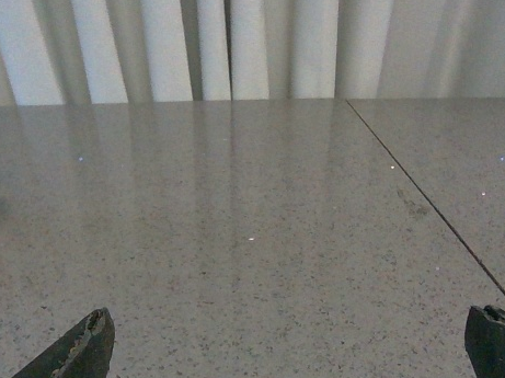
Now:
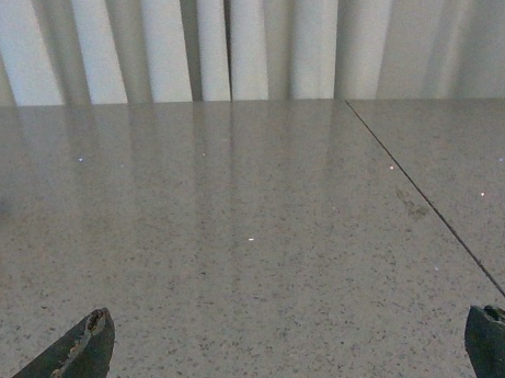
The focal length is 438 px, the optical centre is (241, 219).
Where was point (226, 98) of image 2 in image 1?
[226, 97]
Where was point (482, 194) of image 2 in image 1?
[483, 193]
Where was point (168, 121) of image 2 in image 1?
[168, 120]
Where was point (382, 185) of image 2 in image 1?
[383, 185]
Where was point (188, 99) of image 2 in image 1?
[189, 98]
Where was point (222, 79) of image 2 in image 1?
[223, 78]
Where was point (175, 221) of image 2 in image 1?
[176, 221]
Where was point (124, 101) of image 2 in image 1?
[124, 100]
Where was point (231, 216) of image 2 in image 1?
[232, 215]
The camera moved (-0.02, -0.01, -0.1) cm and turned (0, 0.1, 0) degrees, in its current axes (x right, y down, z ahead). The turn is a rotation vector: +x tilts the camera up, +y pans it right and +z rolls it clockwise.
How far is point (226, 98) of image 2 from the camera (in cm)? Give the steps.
Match in image 1: (226, 97)
Lens distortion: small
With the camera's turn undone = (226, 97) rotated by (0, -0.1, 0) degrees = (225, 97)
Parallax in x = 225 - 226 = -1 px, too small to triangulate
Estimated depth ≈ 72.8 cm
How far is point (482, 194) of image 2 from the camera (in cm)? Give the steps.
Match in image 1: (483, 193)
Lens distortion: small
With the camera's turn undone = (483, 193) rotated by (0, -0.1, 0) degrees = (482, 193)
Parallax in y = 193 - 194 = -1 px, too small to triangulate
Estimated depth ≈ 42.1 cm
